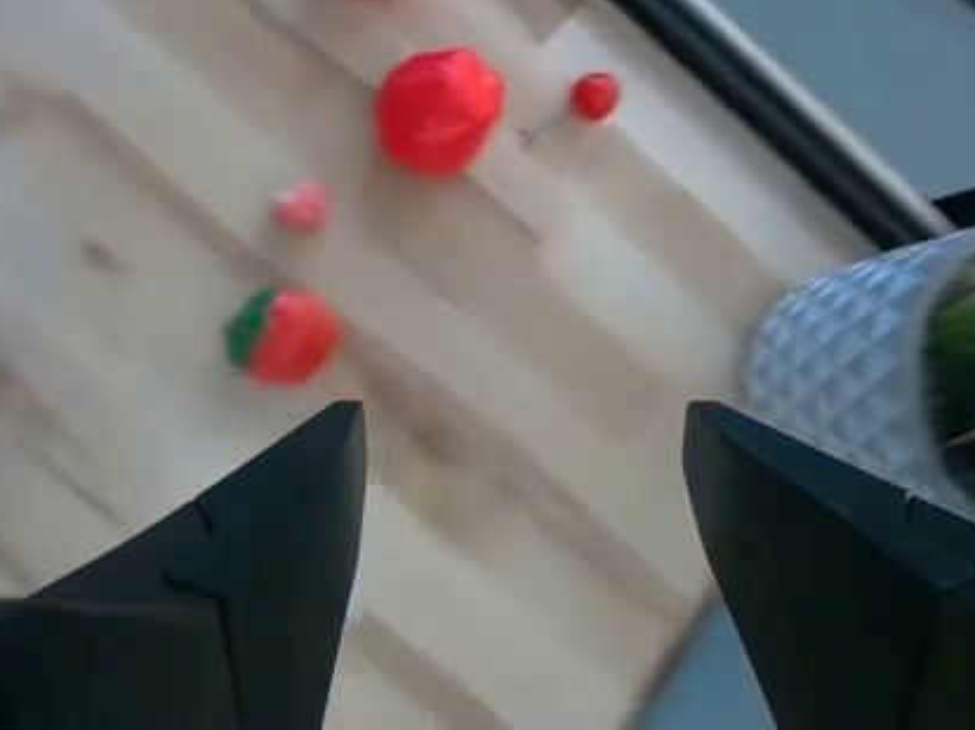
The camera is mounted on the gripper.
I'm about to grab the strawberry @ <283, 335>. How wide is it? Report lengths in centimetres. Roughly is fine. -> Around 4 centimetres
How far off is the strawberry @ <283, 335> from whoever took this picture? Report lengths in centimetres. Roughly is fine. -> Around 32 centimetres
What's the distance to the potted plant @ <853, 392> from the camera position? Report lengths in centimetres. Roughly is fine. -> Around 31 centimetres
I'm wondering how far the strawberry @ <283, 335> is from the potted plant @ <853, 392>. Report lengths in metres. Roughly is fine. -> Around 0.23 metres
